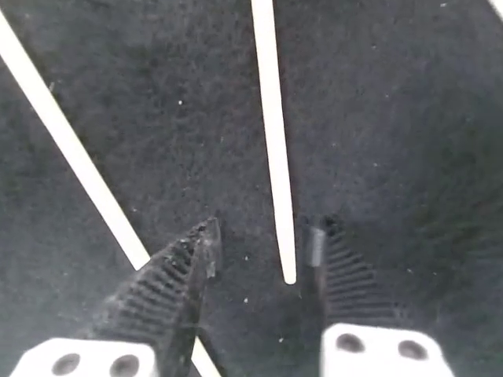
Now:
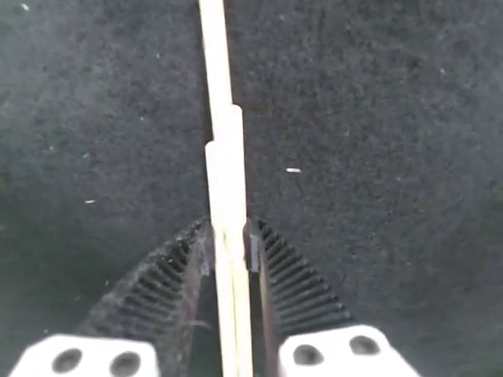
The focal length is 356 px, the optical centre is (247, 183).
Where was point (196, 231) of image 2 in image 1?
moved
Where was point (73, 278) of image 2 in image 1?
out of view
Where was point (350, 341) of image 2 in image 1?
on the gripper
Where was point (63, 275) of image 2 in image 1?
out of view
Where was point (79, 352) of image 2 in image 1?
on the gripper
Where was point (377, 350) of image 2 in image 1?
on the gripper
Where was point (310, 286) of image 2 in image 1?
on the gripper
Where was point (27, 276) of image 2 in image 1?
out of view
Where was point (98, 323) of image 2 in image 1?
on the gripper
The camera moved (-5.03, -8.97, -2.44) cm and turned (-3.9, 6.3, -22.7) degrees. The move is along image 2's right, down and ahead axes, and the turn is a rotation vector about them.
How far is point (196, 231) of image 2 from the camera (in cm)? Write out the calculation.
Same point in image 1: it moved, so can't triangulate
Depth by eye ≈ 11.1 cm
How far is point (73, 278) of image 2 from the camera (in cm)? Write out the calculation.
Same point in image 1: out of view, so can't triangulate
Depth by eye ≈ 12.1 cm
